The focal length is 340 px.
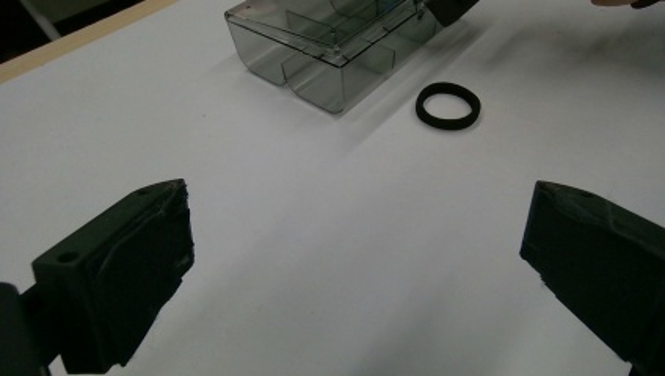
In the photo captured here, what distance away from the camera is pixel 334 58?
0.22 m

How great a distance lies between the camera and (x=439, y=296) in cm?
16.8

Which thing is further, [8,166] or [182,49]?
[182,49]

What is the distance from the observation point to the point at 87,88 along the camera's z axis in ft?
1.00

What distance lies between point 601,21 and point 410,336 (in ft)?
1.09

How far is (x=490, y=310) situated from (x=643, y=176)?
0.438ft

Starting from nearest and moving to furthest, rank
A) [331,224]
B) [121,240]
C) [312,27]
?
[121,240] < [331,224] < [312,27]

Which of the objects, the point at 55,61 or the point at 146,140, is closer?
the point at 146,140

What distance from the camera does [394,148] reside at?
230mm

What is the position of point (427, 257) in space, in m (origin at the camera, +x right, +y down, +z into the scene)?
(0.050, 0.037, 0.181)

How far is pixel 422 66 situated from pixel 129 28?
0.32m

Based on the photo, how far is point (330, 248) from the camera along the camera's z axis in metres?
0.19

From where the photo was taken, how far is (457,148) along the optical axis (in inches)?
8.86

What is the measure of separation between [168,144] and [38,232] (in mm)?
96

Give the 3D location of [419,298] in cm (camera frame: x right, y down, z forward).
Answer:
(4.3, 5.5, 16.8)

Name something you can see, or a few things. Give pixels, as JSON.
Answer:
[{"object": "ring", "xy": [449, 105]}]

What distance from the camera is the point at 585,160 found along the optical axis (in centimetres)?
21.1

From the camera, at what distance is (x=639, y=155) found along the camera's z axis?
0.688ft
